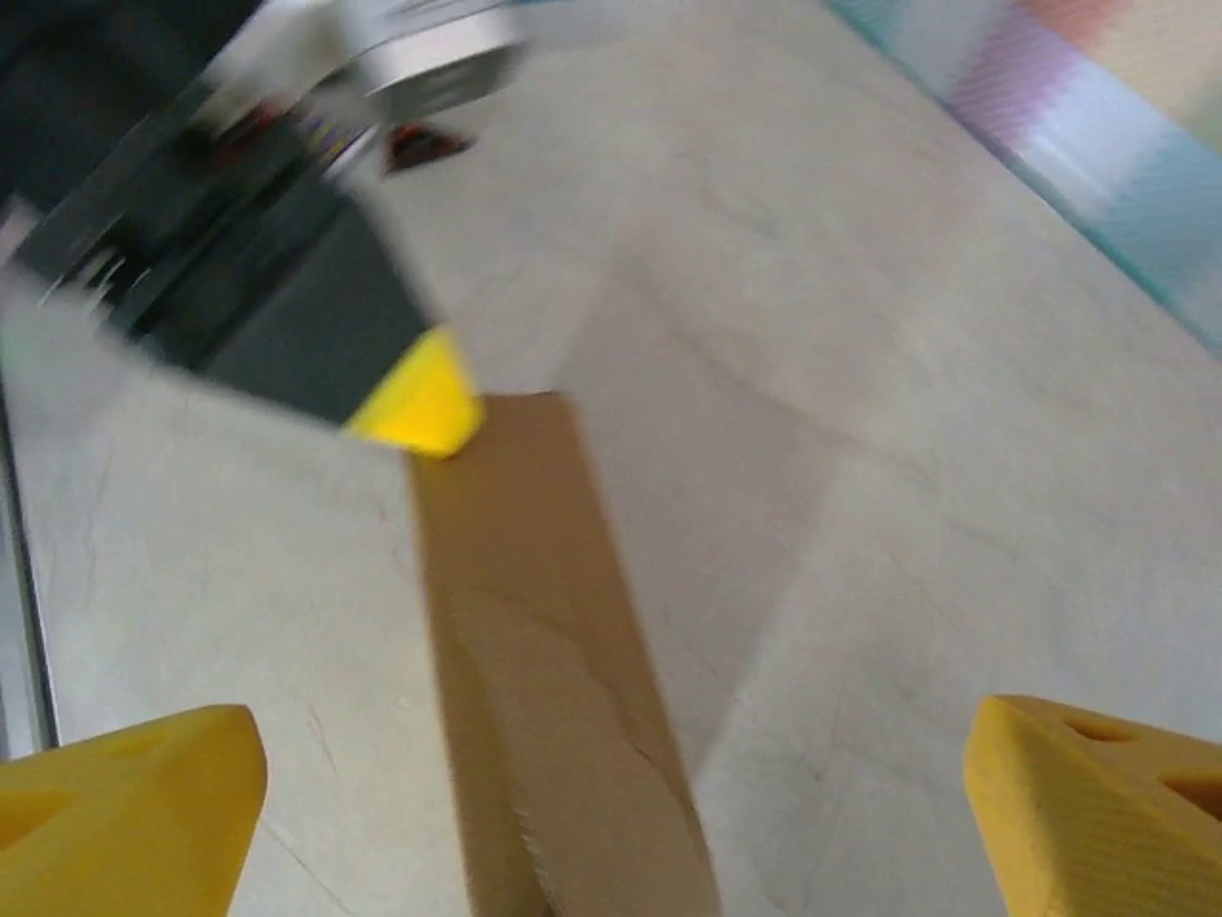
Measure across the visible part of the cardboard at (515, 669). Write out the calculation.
Physical size ≈ 5.1 cm
Opposite edges: (440, 680), (644, 651)
Size in pixels = sqrt((644 - 440)^2 + (680 - 651)^2) = 206 px
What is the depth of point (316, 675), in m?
0.327
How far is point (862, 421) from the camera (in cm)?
44.3
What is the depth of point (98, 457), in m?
0.370
